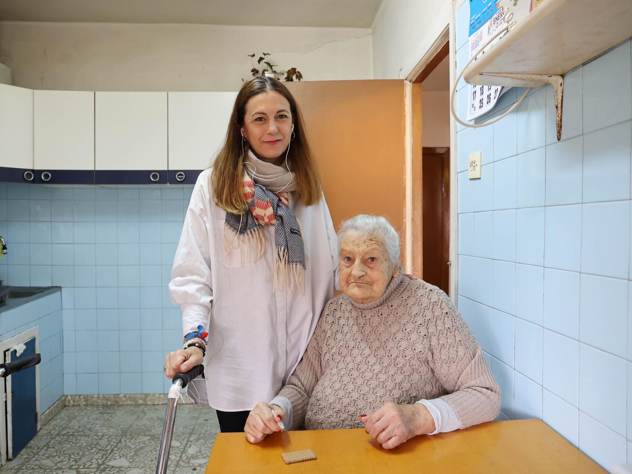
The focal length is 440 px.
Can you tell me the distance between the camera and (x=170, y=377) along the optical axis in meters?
1.16

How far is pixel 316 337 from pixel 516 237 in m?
0.71

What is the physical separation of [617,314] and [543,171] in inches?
17.0

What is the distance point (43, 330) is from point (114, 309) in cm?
48

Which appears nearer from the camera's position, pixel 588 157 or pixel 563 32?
pixel 563 32

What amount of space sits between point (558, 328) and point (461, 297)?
611mm

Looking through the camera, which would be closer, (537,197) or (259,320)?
(537,197)

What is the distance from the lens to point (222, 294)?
1.51 meters

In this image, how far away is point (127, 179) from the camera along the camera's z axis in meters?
2.89

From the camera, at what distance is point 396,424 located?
1078 mm

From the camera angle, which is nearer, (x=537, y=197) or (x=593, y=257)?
(x=593, y=257)

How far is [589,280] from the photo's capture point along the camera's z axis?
1059mm

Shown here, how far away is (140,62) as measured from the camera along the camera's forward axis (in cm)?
332

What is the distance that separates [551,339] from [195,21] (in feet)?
10.5

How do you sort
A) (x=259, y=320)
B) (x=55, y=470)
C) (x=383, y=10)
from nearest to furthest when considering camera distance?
(x=259, y=320), (x=55, y=470), (x=383, y=10)

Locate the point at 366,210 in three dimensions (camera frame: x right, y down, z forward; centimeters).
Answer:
(28, -15, 246)

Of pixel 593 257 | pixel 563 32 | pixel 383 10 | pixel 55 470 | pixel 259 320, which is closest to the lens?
pixel 563 32

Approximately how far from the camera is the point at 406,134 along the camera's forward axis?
247 centimetres

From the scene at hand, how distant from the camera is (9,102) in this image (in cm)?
272

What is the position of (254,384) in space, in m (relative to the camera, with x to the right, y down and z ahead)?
(-0.21, 0.49, 1.49)

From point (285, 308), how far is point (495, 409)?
0.70 metres

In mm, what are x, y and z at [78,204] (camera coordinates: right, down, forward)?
(-1768, -244, 3267)

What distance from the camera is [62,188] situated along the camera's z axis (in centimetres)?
325
